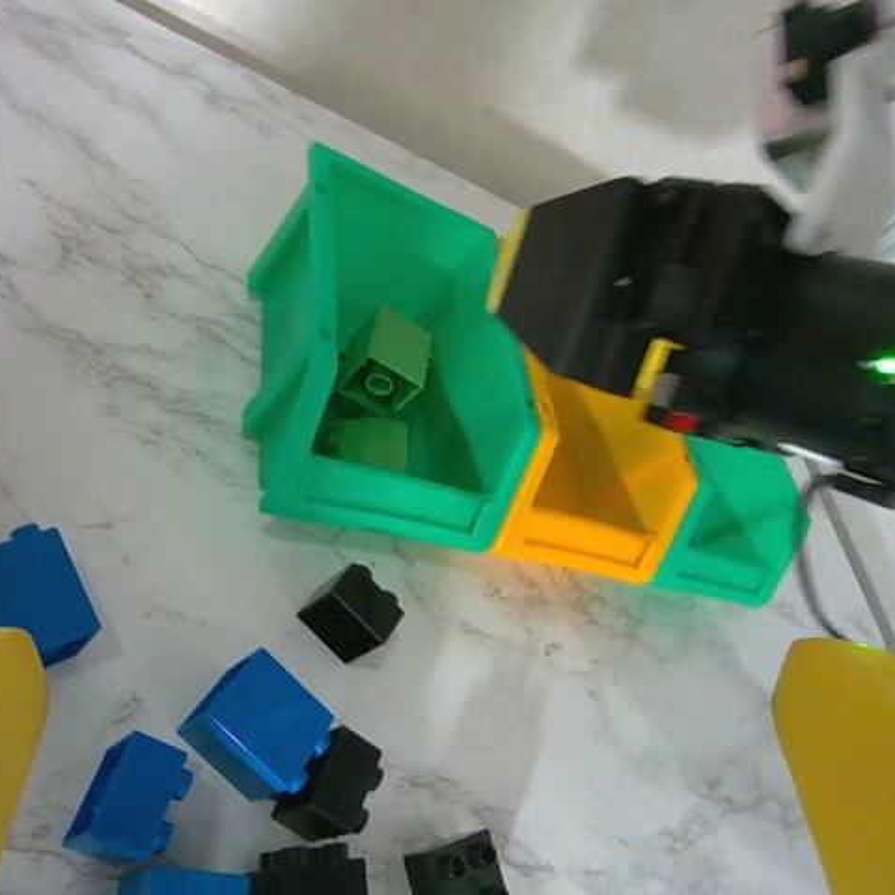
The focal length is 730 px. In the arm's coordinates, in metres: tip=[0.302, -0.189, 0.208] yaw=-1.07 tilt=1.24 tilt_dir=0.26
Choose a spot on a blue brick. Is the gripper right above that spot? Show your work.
Blue brick: pixel (21, 582)
Going straight down, the gripper lands at: (46, 849)
Gap right in the picture ≈ -0.035 m
Gap up in the picture ≈ 0.068 m
Picture right, in the arm's axes = (cos(yaw), sin(yaw)) = (cos(-1.07), sin(-1.07)) = (0.480, -0.877)
Picture up, in the arm's axes = (-sin(yaw), cos(yaw)) = (0.877, 0.480)
Move = gap right × picture right + gap up × picture up = -0.035 × (0.480, -0.877) + 0.068 × (0.877, 0.480) = (0.043, 0.063) m
Goal = tip + move = (0.302, -0.189) + (0.043, 0.063) = (0.345, -0.126) m
Distance to move = √(0.043² + 0.063²) = 0.076 m
Lined up (within 0.02 m)? 0.076 ≥ 0.02, so no
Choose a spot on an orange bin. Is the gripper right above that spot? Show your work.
Orange bin: pixel (610, 485)
Going straight down, the gripper lands at: (46, 849)
Gap right in the picture ≈ 0.259 m
Gap up in the picture ≈ 0.219 m
Picture right, in the arm's axes = (cos(yaw), sin(yaw)) = (cos(-1.07), sin(-1.07)) = (0.480, -0.877)
Picture up, in the arm's axes = (-sin(yaw), cos(yaw)) = (0.877, 0.480)
Move = gap right × picture right + gap up × picture up = 0.259 × (0.480, -0.877) + 0.219 × (0.877, 0.480) = (0.316, -0.122) m
Goal = tip + move = (0.302, -0.189) + (0.316, -0.122) = (0.618, -0.311) m
Distance to move = √(0.316² + (-0.122)²) = 0.339 m
Lined up (within 0.02 m)? 0.339 ≥ 0.02, so no
